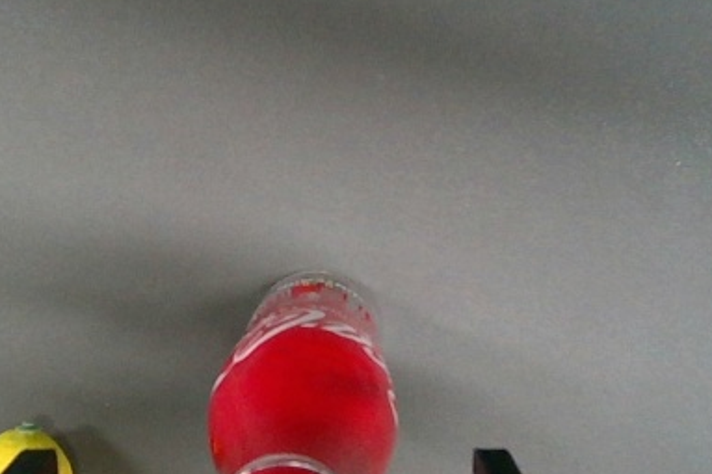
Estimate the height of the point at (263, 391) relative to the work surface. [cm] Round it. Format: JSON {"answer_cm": 14}
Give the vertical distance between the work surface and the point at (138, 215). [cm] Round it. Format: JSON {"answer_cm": 0}
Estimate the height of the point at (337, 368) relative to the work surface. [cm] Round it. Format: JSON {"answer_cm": 13}
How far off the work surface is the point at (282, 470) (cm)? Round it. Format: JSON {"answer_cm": 18}
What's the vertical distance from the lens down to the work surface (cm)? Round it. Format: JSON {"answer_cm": 30}
